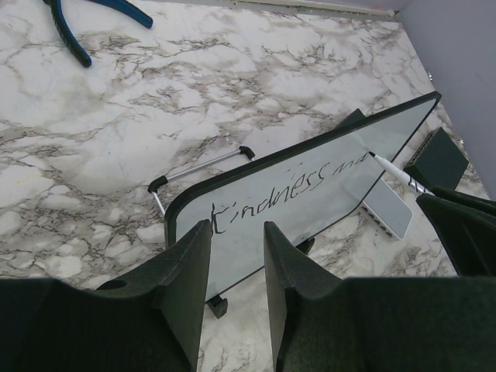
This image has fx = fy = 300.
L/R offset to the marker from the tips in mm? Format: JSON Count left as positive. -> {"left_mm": -146}
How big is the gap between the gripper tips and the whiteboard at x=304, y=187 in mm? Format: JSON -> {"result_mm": 122}
